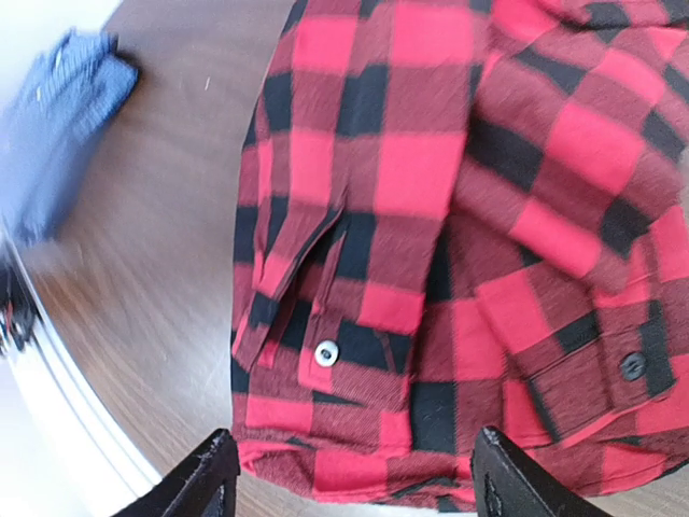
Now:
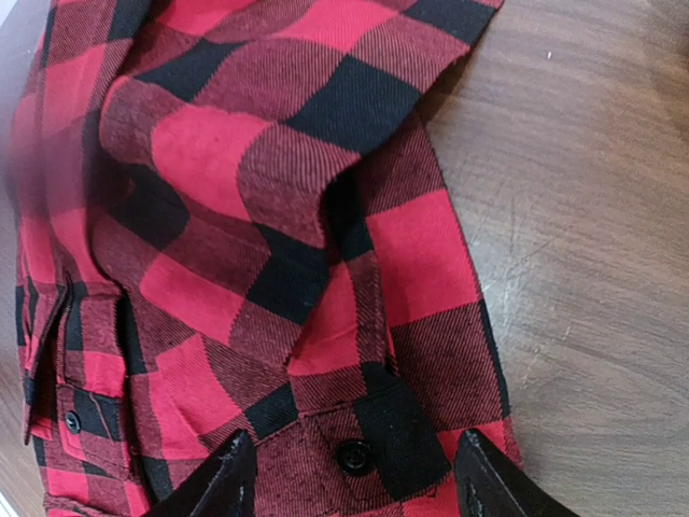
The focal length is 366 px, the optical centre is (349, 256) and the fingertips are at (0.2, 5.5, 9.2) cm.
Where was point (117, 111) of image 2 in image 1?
[512, 81]
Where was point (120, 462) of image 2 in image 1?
[394, 395]
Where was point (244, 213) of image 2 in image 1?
[618, 189]
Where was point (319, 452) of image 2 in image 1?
[611, 362]
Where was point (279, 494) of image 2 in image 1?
[573, 399]
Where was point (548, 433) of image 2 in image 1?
out of view
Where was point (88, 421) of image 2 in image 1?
[357, 353]
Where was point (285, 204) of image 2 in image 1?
[659, 191]
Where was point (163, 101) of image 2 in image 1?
[559, 91]
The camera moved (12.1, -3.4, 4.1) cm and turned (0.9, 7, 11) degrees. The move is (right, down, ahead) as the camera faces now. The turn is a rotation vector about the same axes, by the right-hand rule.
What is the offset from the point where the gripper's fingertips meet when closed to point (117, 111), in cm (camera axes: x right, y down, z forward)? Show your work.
Same point in image 1: (512, 81)
Lens distortion: too large to triangulate
Depth by eye ≈ 10.7 cm
Right of the camera ≈ -8.4 cm
Down from the camera ≈ -5.3 cm
Offset = (right, down, depth) − fingertips = (-8.4, -5.3, 10.7) − (0.2, 5.5, 9.2) = (-8.6, -10.8, 1.5) cm
Would closing now pinch that exact spot? no
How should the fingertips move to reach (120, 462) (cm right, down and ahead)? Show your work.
Same point in image 1: (394, 395)
Lens distortion: too large to triangulate
Depth by eye ≈ 12.7 cm
Right of the camera ≈ -10.6 cm
Down from the camera ≈ 9.5 cm
Offset = (right, down, depth) − fingertips = (-10.6, 9.5, 12.7) − (0.2, 5.5, 9.2) = (-10.8, 4.0, 3.5) cm
Would closing now pinch that exact spot? no
